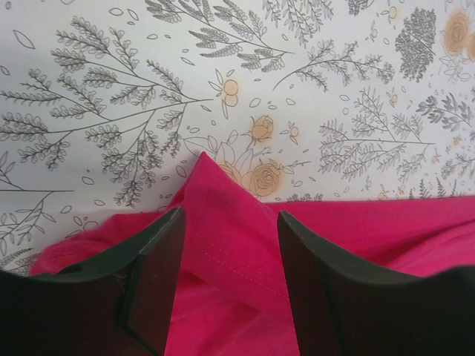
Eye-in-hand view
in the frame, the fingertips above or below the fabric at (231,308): above
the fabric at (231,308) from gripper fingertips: 5.0 inches
